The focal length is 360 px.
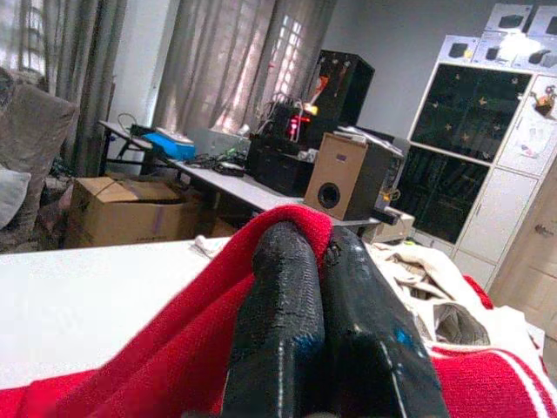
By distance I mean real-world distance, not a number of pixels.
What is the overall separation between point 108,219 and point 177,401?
48.64 inches

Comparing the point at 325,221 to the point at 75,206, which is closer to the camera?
the point at 325,221

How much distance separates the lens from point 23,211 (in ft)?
3.344

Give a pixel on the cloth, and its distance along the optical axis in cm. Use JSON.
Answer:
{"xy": [306, 221], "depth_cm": 8.6}

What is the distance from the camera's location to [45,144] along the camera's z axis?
1060 mm

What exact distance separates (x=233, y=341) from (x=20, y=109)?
1366 millimetres

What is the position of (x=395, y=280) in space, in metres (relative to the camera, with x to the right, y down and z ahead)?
(0.223, 0.136, 0.683)

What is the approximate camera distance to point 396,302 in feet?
0.218

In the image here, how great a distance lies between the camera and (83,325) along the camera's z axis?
1.469 feet

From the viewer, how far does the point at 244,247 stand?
0.324 feet

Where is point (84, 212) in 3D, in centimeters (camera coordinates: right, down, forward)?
(-69.0, 0.6, 122.1)

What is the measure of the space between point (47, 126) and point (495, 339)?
4.243 feet

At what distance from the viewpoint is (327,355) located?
0.061 m

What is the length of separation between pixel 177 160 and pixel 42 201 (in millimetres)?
514

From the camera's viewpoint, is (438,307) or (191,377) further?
(438,307)

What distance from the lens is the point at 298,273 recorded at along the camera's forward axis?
0.226 feet

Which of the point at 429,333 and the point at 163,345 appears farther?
the point at 429,333

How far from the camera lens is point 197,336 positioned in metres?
0.091
